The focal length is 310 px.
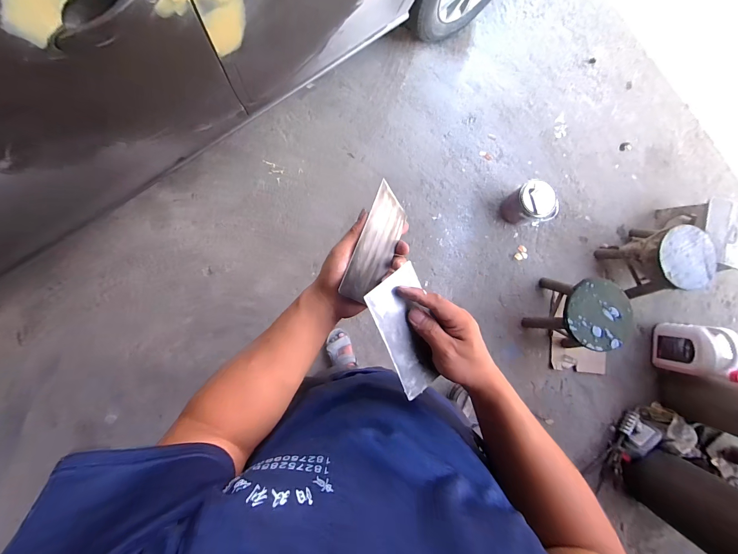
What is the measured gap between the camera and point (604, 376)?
1.427 meters

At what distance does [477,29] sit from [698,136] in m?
1.239

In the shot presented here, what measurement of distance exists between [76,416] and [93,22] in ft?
4.461

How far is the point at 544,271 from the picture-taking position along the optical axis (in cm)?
144.7

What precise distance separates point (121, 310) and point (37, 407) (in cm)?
46.7

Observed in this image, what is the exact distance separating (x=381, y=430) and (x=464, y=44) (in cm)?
181.6

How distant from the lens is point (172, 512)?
0.688 ft

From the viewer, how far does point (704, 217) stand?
1315 mm

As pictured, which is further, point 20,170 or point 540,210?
point 540,210

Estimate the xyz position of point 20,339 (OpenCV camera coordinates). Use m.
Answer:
(-1.322, 0.238, 1.187)

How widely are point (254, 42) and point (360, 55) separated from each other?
846 millimetres

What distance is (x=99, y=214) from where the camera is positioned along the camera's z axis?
0.984m

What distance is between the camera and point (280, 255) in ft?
4.425

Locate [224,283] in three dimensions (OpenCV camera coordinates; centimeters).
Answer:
(-60.5, 2.5, 130.9)

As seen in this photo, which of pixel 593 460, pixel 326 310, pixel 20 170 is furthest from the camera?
pixel 593 460

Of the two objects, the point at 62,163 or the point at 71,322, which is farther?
the point at 71,322

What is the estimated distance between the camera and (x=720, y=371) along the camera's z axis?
1.240 meters

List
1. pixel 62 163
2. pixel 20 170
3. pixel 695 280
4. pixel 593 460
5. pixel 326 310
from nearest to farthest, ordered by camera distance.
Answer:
pixel 326 310
pixel 20 170
pixel 62 163
pixel 695 280
pixel 593 460

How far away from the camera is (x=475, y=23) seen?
153.1 cm

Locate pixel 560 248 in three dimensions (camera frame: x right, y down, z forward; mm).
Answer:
(899, -135, 1463)

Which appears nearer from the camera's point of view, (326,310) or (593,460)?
(326,310)

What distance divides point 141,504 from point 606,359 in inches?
68.69

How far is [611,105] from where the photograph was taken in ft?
5.122
